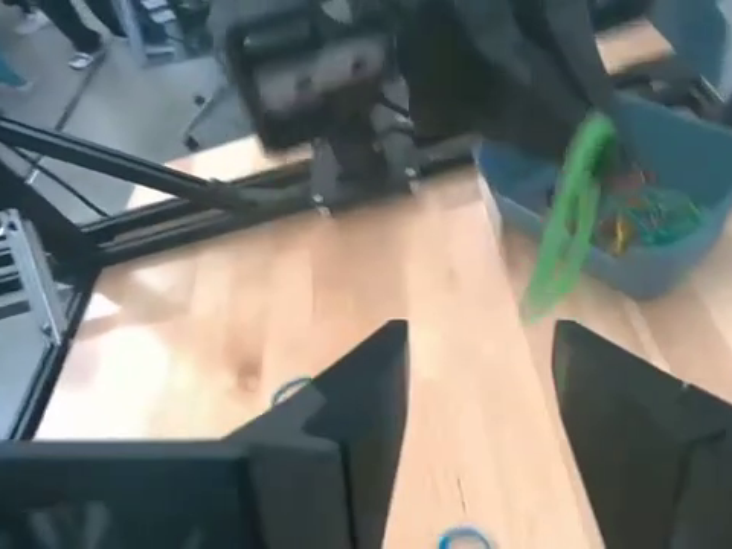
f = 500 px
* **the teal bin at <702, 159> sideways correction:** Right: 22.0 cm
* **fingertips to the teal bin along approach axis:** 33.1 cm
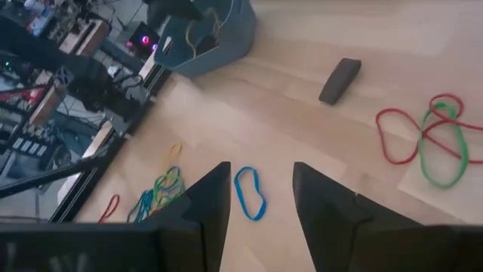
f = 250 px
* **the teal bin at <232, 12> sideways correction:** Left: 2.5 cm
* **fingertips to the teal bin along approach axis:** 33.0 cm
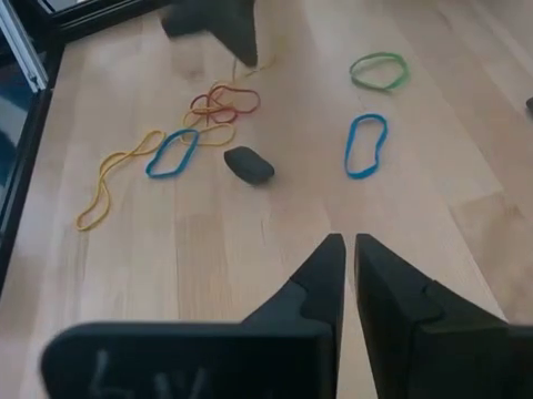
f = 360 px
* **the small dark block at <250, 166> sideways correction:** Left: 6.7 cm
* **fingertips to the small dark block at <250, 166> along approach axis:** 22.6 cm
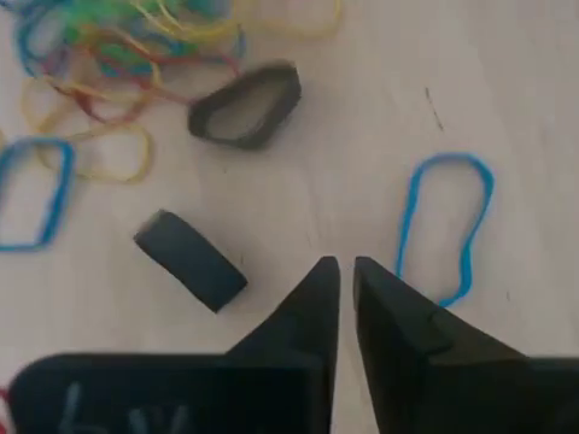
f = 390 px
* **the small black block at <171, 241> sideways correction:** Left: 6.7 cm
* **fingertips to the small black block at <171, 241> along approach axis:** 5.9 cm
